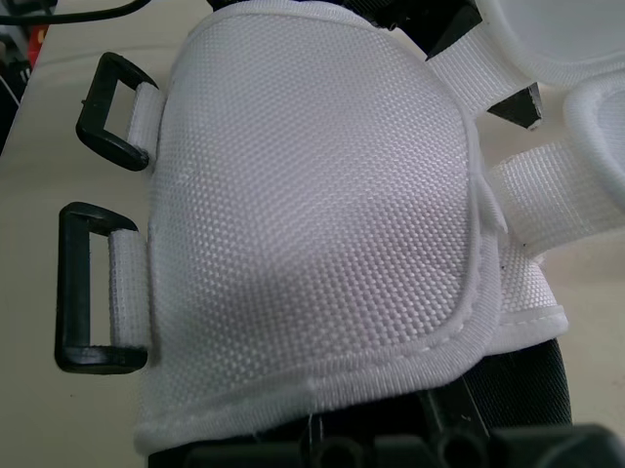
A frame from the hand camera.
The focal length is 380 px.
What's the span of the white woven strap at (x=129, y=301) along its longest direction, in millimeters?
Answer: In real life, the white woven strap at (x=129, y=301) is about 27 millimeters long.
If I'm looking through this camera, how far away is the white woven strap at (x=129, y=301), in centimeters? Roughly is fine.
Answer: The range from the camera to the white woven strap at (x=129, y=301) is 8 centimeters.
